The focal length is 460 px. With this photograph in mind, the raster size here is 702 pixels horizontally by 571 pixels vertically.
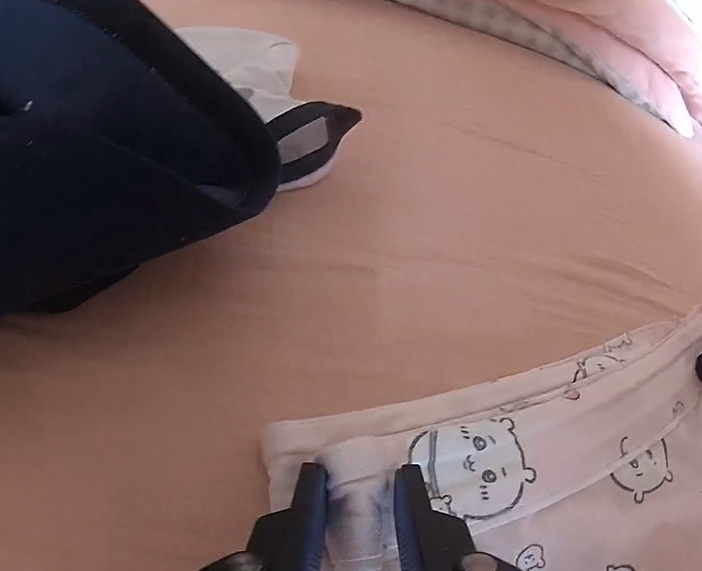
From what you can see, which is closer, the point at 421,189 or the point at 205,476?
the point at 205,476

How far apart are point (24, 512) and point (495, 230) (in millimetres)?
222

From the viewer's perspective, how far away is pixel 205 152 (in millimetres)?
135

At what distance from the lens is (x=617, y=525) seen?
0.395 ft

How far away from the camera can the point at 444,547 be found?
0.076 meters

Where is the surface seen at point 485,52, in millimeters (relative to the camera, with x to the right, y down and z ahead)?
(134, -245, 416)

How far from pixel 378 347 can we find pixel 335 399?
0.026 m

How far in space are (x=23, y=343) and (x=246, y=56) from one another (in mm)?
196

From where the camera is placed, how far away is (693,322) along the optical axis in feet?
0.650

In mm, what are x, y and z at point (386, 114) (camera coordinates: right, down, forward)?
(21, -106, 268)

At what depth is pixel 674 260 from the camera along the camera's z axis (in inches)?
9.76

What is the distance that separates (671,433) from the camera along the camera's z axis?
0.150m

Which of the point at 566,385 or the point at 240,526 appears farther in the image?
the point at 566,385

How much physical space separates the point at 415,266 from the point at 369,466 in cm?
9.1

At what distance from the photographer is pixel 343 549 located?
10.3cm

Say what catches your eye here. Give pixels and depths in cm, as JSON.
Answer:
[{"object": "peach bedsheet", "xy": [439, 235], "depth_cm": 20.2}]

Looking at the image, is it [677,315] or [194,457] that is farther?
[677,315]

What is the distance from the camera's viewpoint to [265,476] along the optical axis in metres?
0.119
